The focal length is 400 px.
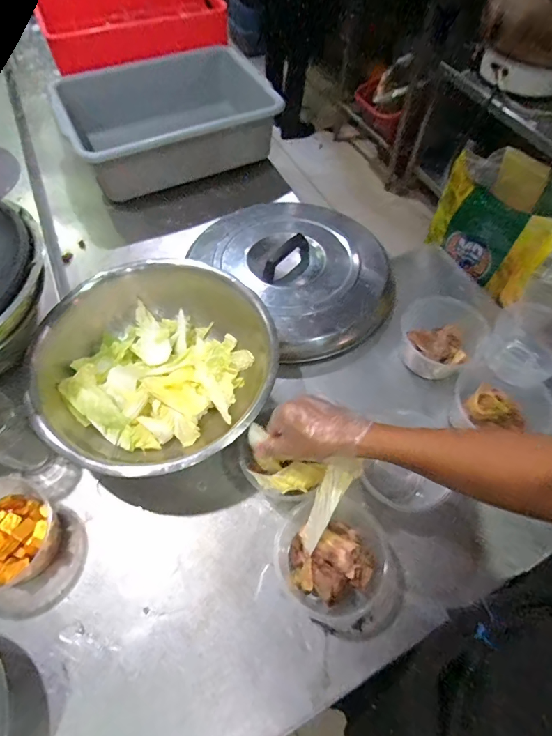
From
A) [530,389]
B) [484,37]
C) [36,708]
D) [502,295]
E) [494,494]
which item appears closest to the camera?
[494,494]

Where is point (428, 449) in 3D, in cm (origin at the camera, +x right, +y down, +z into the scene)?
(16.4, 8.8, 42.6)

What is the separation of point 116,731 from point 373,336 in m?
0.68

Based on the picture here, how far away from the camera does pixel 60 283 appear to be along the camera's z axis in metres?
0.79

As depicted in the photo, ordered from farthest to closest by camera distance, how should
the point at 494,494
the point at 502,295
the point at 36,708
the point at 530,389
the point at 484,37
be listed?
1. the point at 484,37
2. the point at 502,295
3. the point at 530,389
4. the point at 36,708
5. the point at 494,494

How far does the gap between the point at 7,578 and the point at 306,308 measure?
60.8 cm

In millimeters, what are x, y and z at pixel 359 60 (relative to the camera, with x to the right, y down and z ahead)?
(388, -1434, 1841)

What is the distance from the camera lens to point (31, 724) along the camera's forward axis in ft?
1.58

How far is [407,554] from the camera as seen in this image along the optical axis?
0.59 meters

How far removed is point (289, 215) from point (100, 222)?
0.45m

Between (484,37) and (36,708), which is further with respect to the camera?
(484,37)

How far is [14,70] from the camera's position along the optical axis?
124.9 centimetres

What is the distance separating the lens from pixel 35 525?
0.56 metres

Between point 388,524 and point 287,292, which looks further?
point 287,292

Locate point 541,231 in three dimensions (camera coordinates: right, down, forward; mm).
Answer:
(462, -238, 687)

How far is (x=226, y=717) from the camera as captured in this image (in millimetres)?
501

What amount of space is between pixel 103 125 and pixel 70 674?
3.955 feet

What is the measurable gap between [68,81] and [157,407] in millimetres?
893

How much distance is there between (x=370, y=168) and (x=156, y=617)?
2265 mm

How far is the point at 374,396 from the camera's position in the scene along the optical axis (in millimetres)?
719

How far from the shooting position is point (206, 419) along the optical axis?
690 mm

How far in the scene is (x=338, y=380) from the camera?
2.380 ft

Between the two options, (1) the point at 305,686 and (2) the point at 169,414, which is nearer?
(1) the point at 305,686
